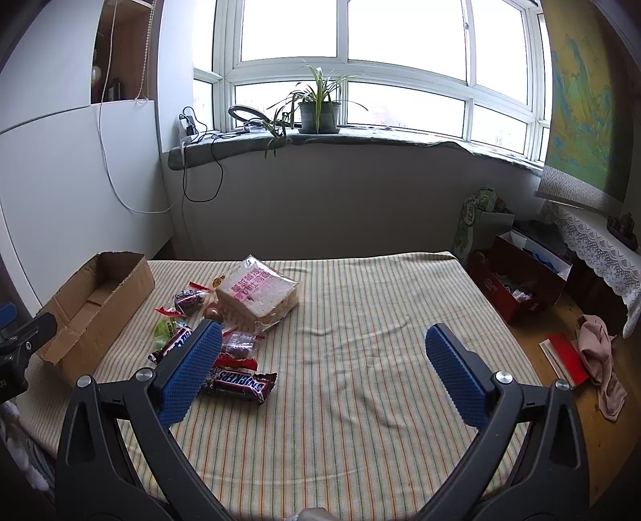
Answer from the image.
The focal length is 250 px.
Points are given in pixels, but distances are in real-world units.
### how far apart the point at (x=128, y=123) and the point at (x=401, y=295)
83.4 centimeters

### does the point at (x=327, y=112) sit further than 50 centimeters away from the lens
yep

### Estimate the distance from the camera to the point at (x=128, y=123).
48.1 centimeters

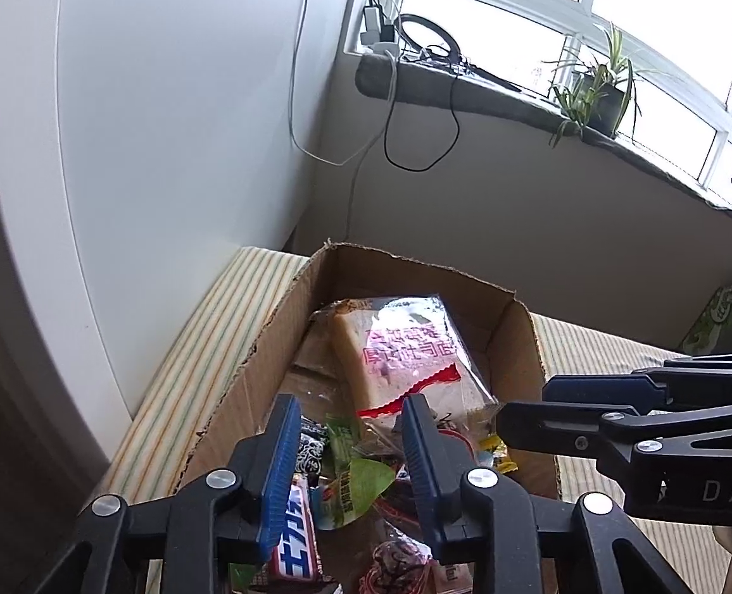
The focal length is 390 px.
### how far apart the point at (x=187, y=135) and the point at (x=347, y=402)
20.5 centimeters

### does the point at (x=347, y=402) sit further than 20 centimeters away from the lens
yep

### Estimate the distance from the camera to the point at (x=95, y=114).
12.4 centimeters

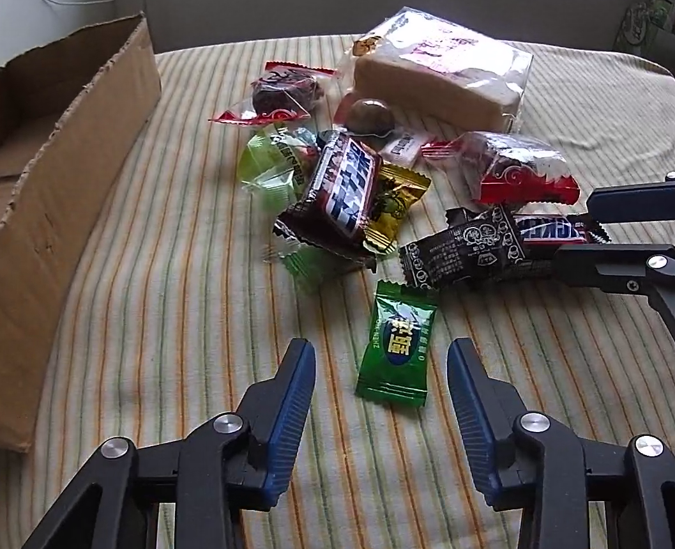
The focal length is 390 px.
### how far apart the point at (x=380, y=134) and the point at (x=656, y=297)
16.4 centimeters

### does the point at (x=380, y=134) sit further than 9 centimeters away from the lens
yep

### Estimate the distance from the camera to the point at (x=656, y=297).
9.7 centimeters

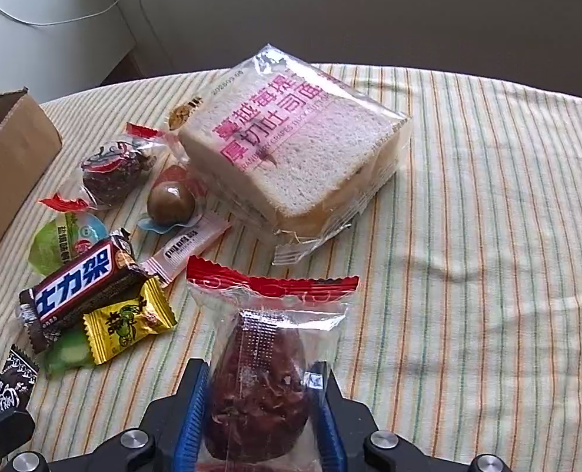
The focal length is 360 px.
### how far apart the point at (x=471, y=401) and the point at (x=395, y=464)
8.0 centimeters

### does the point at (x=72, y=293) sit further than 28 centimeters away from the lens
nope

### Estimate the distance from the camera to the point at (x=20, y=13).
37.3 centimeters

